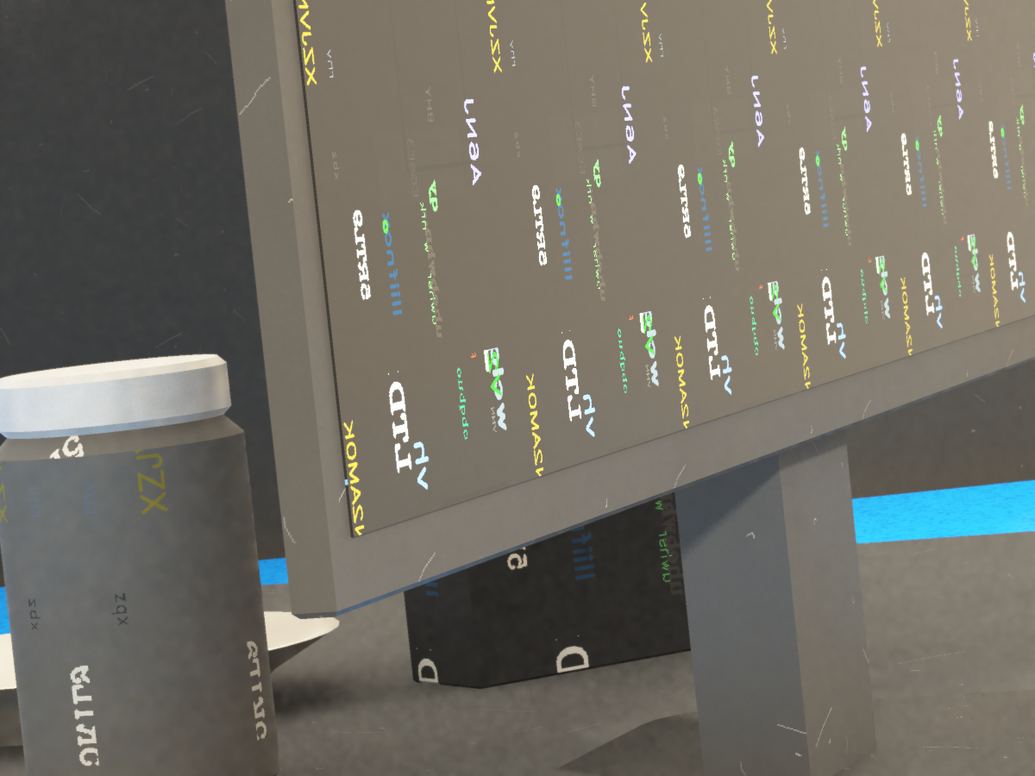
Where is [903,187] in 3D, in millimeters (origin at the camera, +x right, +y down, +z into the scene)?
(93, -48, 1050)

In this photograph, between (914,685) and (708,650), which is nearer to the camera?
(708,650)

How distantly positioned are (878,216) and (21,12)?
877 mm

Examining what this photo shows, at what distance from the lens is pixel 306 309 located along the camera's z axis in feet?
2.31

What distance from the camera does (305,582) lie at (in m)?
0.71

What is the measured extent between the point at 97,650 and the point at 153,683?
0.02 meters

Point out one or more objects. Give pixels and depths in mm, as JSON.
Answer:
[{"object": "jar", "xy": [134, 572], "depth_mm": 1088}]

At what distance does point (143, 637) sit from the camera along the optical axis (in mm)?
1089

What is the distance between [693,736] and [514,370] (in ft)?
1.00

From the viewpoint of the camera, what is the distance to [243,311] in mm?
1851

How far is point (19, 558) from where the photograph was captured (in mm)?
1100

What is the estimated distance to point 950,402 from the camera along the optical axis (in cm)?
185.0

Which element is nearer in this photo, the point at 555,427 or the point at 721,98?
the point at 555,427

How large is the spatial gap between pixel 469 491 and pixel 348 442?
54 millimetres

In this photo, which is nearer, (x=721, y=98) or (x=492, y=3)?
(x=492, y=3)

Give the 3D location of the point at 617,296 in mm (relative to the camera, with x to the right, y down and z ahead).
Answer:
(19, -18, 847)

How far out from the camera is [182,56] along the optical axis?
6.053 feet

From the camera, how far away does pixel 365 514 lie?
0.72m
